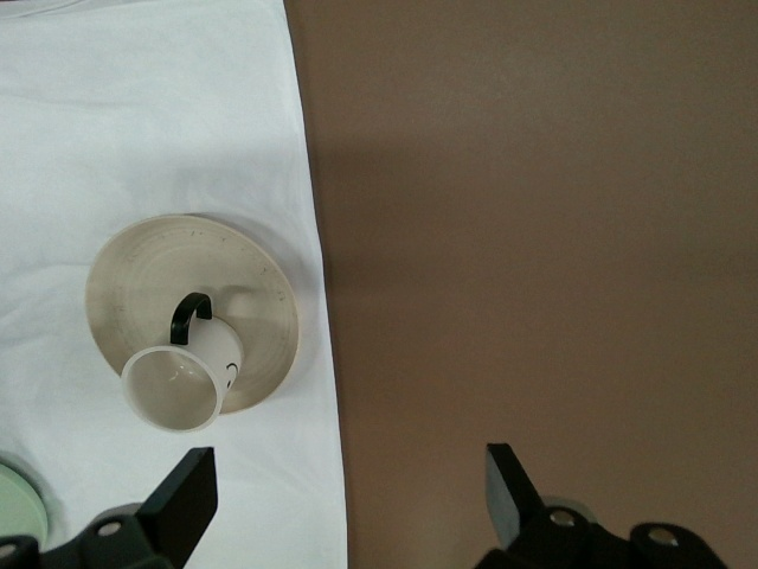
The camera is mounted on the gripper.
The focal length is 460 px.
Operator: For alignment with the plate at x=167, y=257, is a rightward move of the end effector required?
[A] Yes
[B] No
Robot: B
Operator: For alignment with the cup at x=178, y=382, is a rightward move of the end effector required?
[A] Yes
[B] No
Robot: B
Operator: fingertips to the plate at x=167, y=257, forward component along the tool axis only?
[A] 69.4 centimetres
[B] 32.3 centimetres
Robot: B
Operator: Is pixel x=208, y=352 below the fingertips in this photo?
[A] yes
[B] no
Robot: B
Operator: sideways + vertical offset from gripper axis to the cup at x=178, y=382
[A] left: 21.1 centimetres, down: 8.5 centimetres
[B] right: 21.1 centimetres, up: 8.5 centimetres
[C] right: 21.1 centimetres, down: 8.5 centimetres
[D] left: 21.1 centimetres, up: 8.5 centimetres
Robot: A
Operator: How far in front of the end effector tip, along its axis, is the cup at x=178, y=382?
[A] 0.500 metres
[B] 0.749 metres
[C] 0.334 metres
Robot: C
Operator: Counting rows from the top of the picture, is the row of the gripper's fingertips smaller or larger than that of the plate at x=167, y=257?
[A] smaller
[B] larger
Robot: B
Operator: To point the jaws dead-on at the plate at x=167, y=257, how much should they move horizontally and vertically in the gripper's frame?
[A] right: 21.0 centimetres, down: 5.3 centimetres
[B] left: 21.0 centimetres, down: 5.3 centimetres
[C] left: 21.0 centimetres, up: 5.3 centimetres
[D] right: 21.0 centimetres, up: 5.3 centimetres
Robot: C
